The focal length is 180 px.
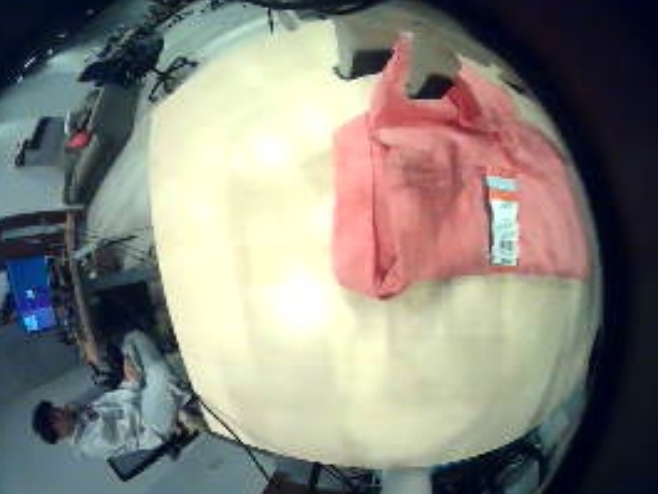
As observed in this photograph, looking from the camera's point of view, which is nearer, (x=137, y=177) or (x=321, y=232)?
(x=321, y=232)

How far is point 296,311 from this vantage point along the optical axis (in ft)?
0.67

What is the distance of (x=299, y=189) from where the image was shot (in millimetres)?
208

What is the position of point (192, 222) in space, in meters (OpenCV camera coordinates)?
(-0.197, -0.049, 0.232)

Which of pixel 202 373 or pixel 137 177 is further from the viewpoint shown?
pixel 137 177

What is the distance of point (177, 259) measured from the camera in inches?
9.30

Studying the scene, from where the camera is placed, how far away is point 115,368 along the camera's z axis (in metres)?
0.58

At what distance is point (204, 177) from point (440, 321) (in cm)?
34.7

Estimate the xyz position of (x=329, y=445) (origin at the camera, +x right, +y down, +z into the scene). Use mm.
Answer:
(27, 298, 187)

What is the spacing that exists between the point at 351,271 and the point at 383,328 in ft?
0.27

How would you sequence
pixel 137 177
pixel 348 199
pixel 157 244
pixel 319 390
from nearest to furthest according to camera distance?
pixel 348 199
pixel 319 390
pixel 157 244
pixel 137 177

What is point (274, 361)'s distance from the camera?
0.21 m

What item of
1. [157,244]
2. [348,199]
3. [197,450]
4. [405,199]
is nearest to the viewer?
[405,199]

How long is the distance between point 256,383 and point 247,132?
14.12 inches

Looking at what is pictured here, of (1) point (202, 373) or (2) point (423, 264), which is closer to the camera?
(2) point (423, 264)

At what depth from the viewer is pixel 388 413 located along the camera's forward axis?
18.0 centimetres

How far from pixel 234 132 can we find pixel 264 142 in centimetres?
5.6

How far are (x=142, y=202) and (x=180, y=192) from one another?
1.89 m

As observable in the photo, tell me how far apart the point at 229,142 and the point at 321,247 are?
0.19 m

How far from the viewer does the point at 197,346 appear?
0.746 feet

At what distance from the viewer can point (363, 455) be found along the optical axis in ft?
0.58

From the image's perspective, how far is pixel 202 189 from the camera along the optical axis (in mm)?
230

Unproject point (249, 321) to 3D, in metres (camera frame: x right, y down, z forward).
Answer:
(-0.101, 0.096, 0.213)
